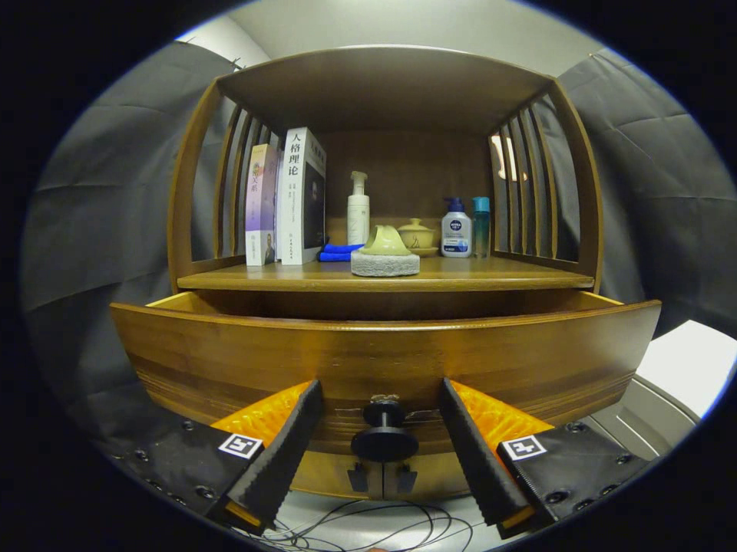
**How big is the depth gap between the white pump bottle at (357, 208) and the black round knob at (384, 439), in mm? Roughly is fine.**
around 364 millimeters

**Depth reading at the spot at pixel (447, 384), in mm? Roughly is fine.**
around 130 millimeters

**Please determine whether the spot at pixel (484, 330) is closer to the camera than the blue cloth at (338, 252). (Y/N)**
Y

